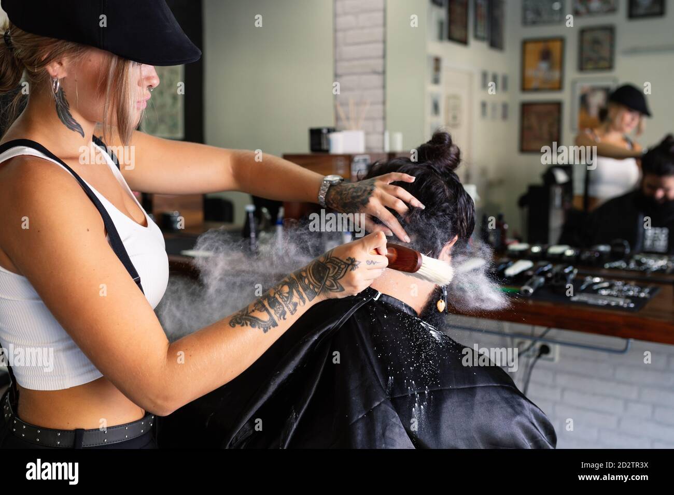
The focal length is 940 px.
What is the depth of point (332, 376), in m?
1.634
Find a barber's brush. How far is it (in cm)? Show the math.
Position in the image: (418, 264)
Edges: (386, 252), (451, 277)
Apparent size = √((451 − 386)² + (277 − 252)²) = 70 px
Physical size ≈ 10.8 cm
Depth = focal length × physical size / apparent size = 940 × 10.8 / 70 = 145.0 cm
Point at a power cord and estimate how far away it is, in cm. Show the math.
Position in the image: (531, 367)
Edges: (523, 392), (545, 343)
Apparent size = √((545 − 523)² + (392 − 343)²) = 54 px
Physical size ≈ 16.4 cm
Depth = focal length × physical size / apparent size = 940 × 16.4 / 54 = 285.5 cm
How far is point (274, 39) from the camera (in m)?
4.378
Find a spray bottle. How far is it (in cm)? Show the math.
Position in the image: (252, 228)
Edges: (249, 205), (254, 254)
Apparent size = √((254 − 249)² + (254 − 205)²) = 49 px
Physical size ≈ 17.0 cm
Depth = focal length × physical size / apparent size = 940 × 17.0 / 49 = 326.1 cm
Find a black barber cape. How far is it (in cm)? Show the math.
Position in the image: (363, 390)
Edges: (160, 419), (516, 387)
Apparent size = √((516 − 160)² + (419 − 387)²) = 357 px
Physical size ≈ 62.6 cm
Depth = focal length × physical size / apparent size = 940 × 62.6 / 357 = 164.8 cm
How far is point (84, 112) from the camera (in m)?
1.404
